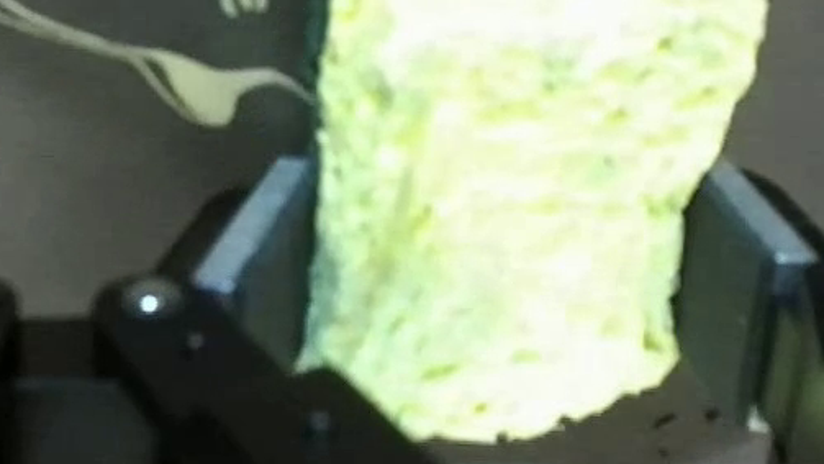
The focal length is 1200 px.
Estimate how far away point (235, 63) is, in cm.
15.3
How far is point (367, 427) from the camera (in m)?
0.096
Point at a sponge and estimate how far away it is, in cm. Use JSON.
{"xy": [531, 69], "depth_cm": 13.5}
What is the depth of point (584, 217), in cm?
14.4
